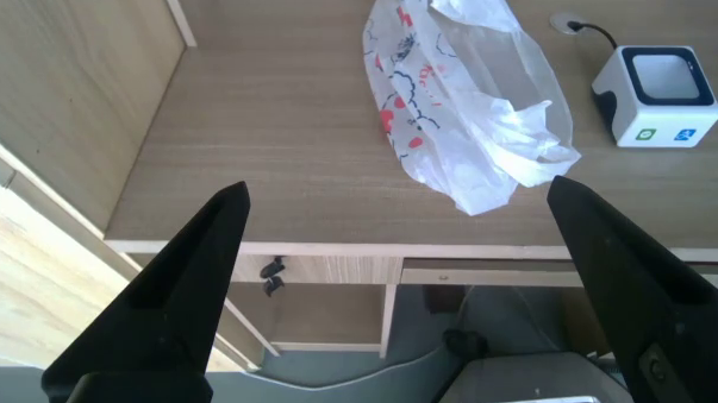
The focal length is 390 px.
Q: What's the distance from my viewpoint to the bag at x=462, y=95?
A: Somewhere near 35.2 cm.
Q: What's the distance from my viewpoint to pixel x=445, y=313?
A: Somewhere near 104.4 cm.
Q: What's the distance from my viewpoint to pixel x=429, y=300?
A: Somewhere near 106.6 cm.
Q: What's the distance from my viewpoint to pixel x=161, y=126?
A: Somewhere near 48.9 cm.
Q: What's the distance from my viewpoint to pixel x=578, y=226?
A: Somewhere near 11.1 cm.
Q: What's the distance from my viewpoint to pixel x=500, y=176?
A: Somewhere near 37.6 cm.
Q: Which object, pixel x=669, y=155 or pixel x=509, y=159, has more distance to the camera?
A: Pixel x=669, y=155 is farther.
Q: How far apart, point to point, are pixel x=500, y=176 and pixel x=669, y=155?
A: They're about 24.7 cm apart.
